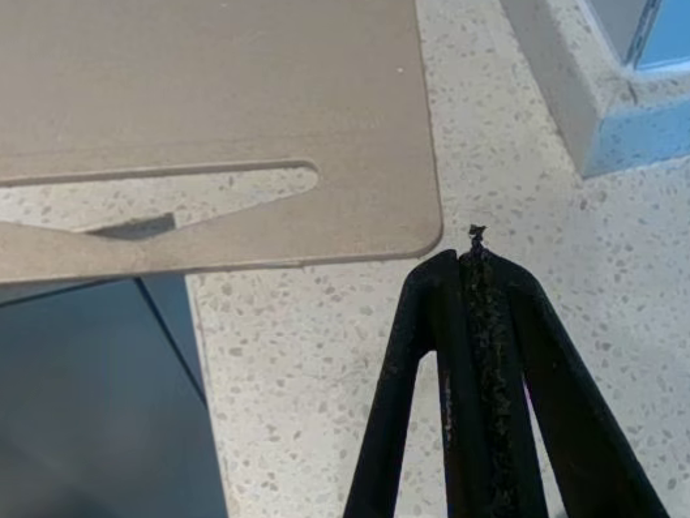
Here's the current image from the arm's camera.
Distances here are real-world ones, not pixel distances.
the spot at pixel (206, 227) / the spot at pixel (608, 316) distance: 167 millimetres
the spot at pixel (256, 505) / the spot at pixel (111, 72) distance: 213 millimetres
the spot at pixel (193, 219) / the spot at pixel (228, 367) distance: 70 millimetres
distance camera to the spot at pixel (228, 367): 320 millimetres
depth order the spot at pixel (608, 316) vs the spot at pixel (111, 72) - farther: the spot at pixel (111, 72)
camera-to-spot at pixel (256, 505) distance: 287 millimetres
distance from camera to the spot at pixel (193, 219): 355 millimetres
